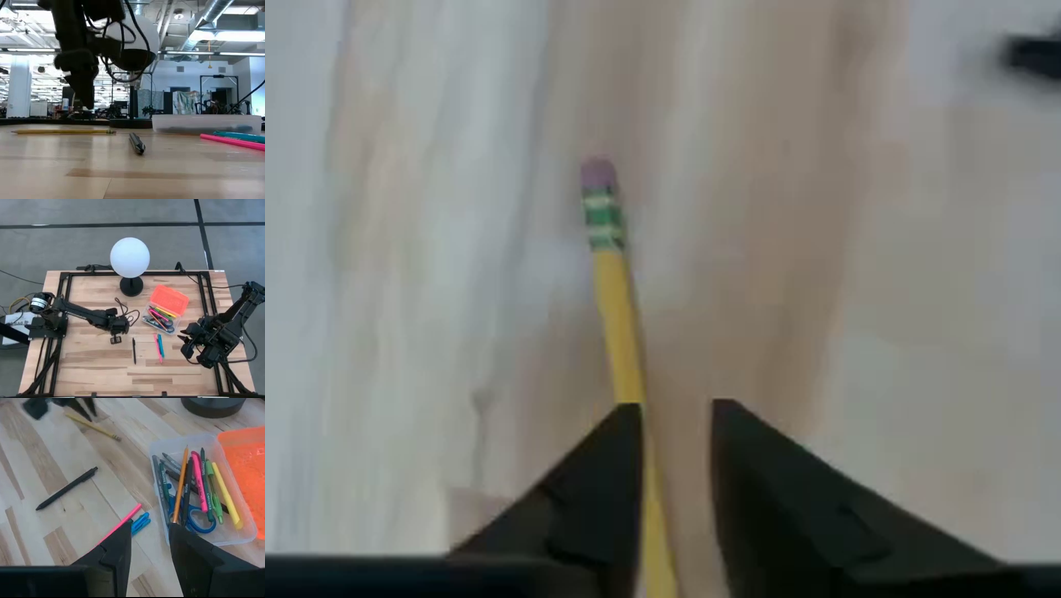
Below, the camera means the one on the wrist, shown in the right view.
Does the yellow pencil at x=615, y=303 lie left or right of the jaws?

left

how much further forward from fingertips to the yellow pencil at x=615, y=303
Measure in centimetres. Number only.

5.2

